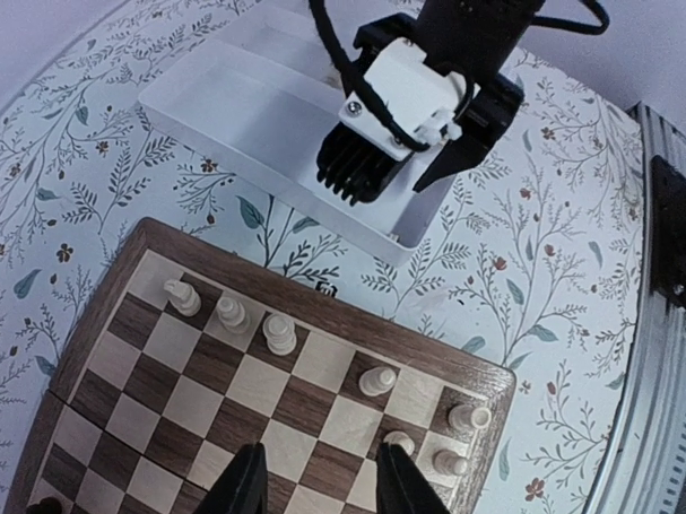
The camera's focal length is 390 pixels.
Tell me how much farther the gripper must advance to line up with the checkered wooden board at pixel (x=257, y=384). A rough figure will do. About 4 in
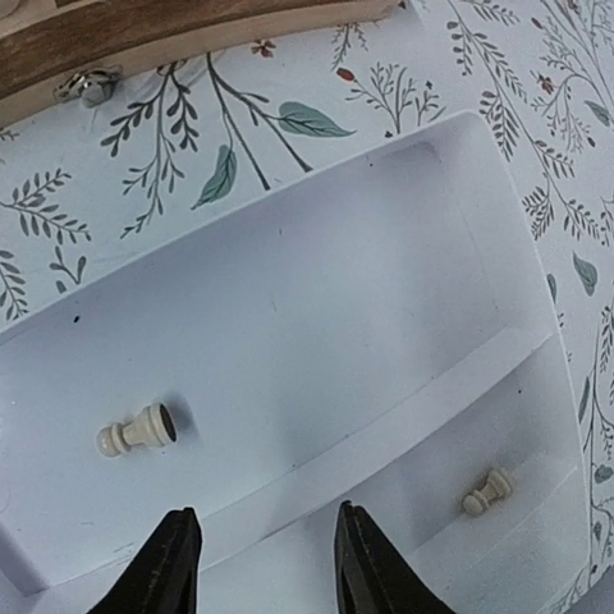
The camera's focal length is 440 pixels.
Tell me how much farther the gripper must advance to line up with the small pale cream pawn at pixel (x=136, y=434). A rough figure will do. About 2 in
